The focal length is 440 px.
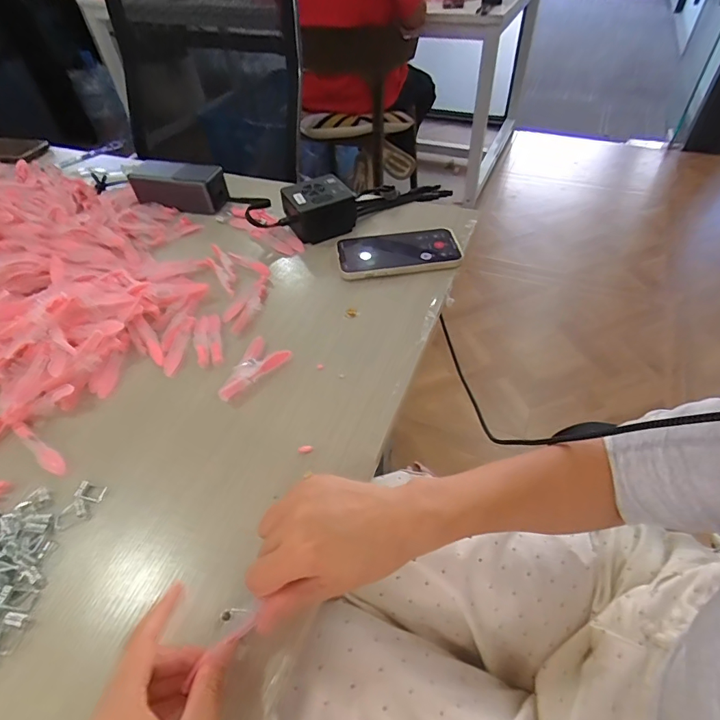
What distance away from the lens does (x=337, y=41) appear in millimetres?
1254

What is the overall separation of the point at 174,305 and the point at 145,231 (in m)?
0.167

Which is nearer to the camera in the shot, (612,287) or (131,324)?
(131,324)

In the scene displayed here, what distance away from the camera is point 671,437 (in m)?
0.286

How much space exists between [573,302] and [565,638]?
53.18 inches

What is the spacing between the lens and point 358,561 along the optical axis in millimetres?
272

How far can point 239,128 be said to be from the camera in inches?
67.57

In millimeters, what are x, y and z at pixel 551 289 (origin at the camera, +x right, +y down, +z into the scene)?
(686, -254, 1584)

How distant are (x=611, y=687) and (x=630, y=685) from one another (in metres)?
0.014

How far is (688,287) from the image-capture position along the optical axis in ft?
5.375

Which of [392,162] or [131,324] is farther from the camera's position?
[392,162]

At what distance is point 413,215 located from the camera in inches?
23.11

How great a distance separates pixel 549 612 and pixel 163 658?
0.320 m

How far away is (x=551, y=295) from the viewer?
61.91 inches

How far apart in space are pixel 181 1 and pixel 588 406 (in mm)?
1868

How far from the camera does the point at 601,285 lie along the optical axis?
159.9cm

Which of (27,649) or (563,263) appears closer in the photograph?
(27,649)

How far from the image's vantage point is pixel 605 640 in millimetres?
354

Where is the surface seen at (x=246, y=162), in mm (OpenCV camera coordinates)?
(-464, -809, 1810)

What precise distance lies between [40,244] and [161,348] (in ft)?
0.900

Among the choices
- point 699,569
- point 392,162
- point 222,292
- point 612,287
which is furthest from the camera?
point 392,162

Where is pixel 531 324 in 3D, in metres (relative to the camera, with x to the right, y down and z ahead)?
(0.582, -0.120, 1.499)

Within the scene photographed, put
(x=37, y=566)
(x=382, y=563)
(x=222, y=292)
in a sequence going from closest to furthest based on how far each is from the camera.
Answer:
(x=382, y=563) → (x=37, y=566) → (x=222, y=292)
